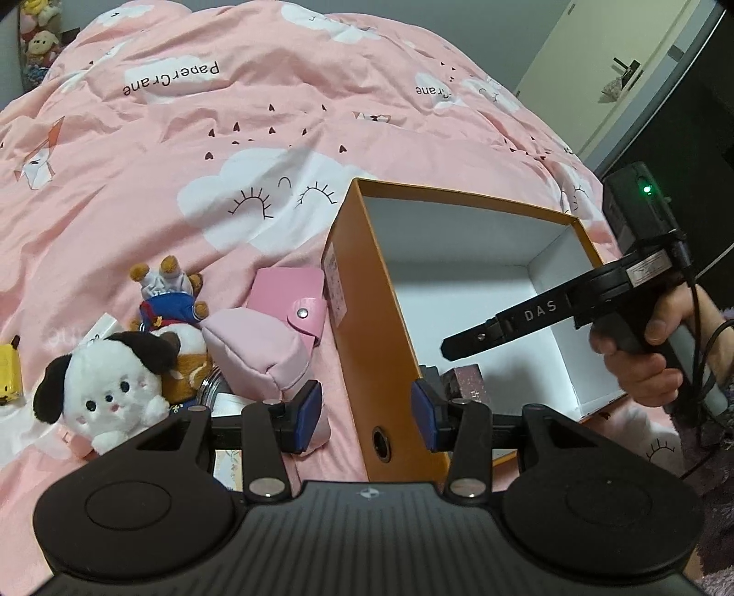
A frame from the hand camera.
range to the grey wall located at 496,32	1646 millimetres
range to the pale door located at 610,68	1329 millimetres
range to the orange box located at 367,348	238 millimetres
range to the white plush dog located at 107,383	165 millimetres
